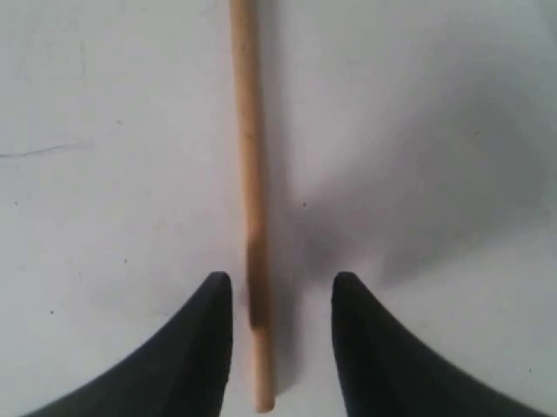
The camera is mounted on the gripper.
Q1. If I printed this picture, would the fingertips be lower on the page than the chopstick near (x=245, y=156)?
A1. Yes.

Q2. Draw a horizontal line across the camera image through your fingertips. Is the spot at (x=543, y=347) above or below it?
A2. The spot at (x=543, y=347) appears below the fingertips in the camera image.

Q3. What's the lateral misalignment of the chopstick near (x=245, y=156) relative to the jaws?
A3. About 1.1 centimeters left.

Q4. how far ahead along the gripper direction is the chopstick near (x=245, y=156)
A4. Still 2.6 centimeters.

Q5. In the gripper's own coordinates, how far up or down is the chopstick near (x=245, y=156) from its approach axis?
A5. 3.5 centimeters up relative to the gripper axis.

